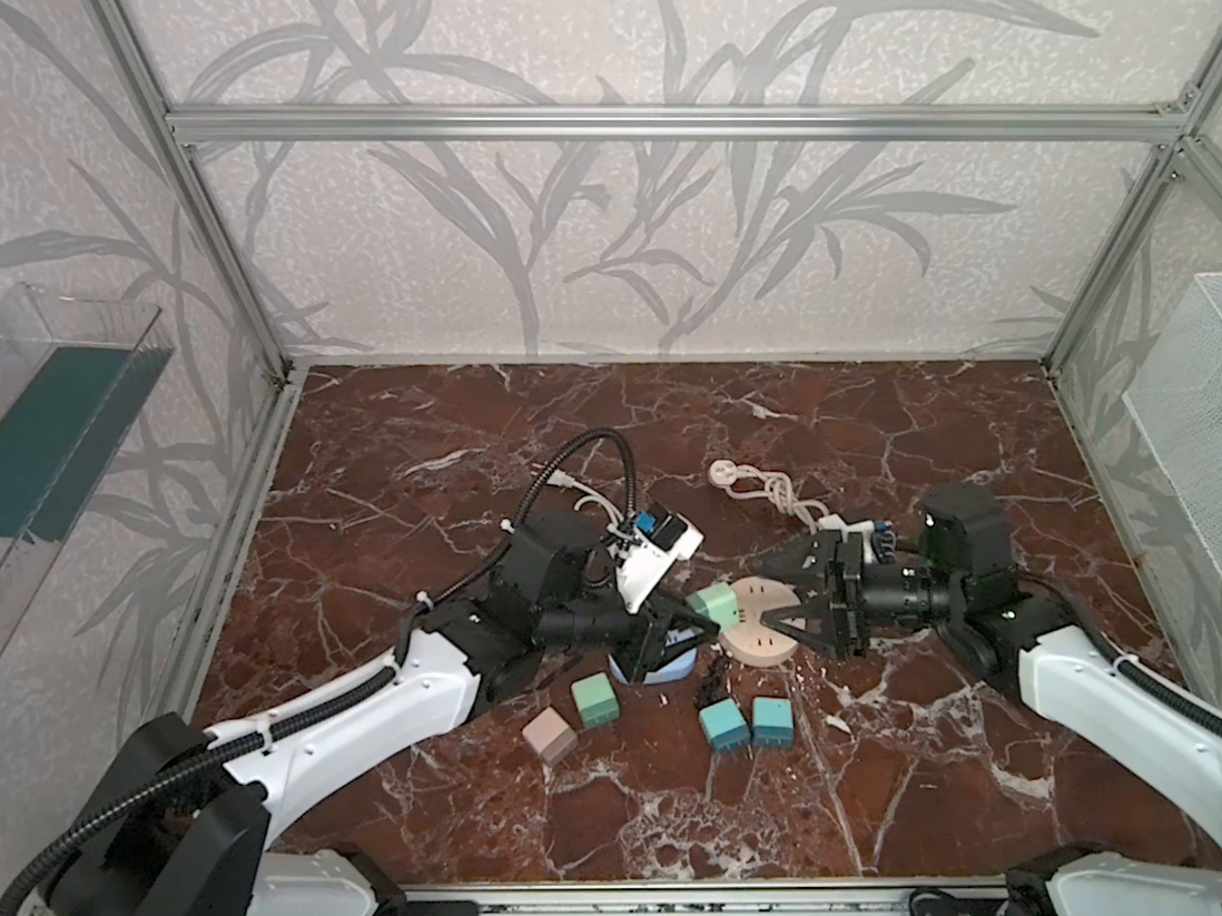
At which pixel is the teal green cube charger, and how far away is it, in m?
(771, 715), 0.878 m
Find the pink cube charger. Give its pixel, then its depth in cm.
(548, 732), 85.9 cm
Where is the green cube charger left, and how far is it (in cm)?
(599, 705), 87.8 cm
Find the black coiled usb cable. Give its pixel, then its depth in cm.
(716, 687), 90.7 cm
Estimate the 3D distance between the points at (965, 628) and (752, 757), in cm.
31.6
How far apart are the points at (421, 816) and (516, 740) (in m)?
0.118
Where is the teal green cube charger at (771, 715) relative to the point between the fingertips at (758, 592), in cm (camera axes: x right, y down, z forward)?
2.9, 15.0, 9.6
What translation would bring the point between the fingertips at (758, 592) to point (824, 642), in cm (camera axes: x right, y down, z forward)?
5.6, 4.0, -2.9
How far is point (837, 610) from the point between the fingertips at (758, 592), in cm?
8.3
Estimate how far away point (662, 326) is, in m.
1.242
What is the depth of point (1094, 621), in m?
0.974
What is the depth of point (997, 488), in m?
1.098
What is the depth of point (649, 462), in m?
1.128
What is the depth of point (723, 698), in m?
0.897
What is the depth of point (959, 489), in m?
0.704
